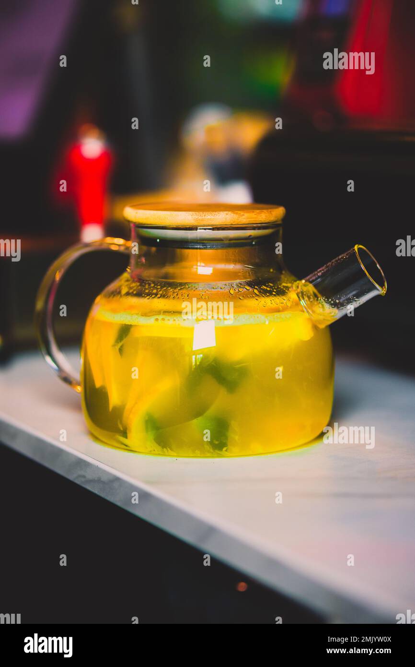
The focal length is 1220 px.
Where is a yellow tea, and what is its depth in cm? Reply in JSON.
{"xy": [204, 378], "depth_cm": 65.2}
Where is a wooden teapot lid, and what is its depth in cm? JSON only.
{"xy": [203, 215], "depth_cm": 65.6}
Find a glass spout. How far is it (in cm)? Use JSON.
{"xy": [341, 285], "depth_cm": 69.0}
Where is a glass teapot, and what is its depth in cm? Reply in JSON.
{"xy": [208, 333], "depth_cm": 65.3}
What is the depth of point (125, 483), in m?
0.640
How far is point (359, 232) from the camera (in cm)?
83.1
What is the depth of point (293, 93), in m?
0.976
